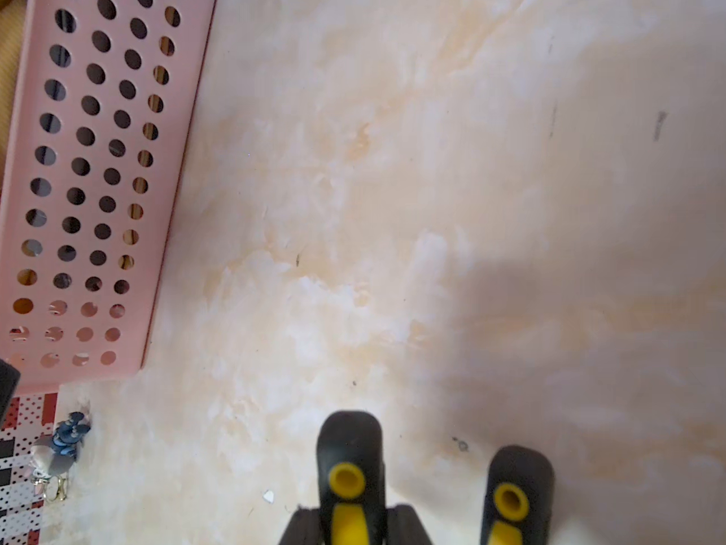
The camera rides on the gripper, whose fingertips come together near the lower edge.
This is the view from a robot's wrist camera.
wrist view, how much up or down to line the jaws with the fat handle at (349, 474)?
up by 2.4 cm
